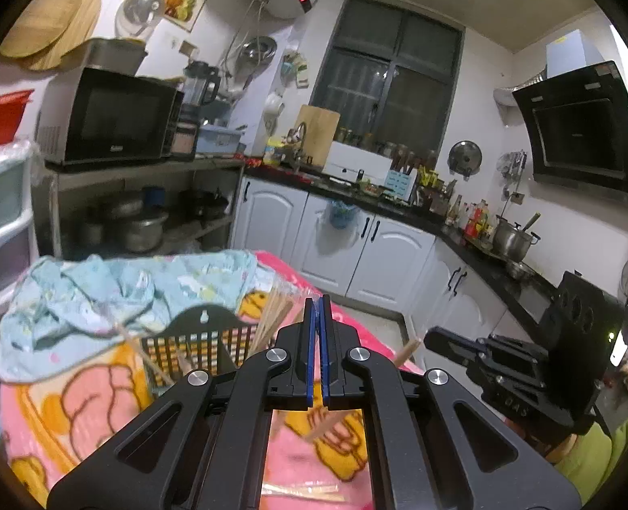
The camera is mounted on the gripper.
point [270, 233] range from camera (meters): 1.5
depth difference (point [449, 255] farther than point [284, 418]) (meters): 0.9
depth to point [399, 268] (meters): 1.5
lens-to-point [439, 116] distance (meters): 1.7
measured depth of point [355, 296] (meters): 1.6
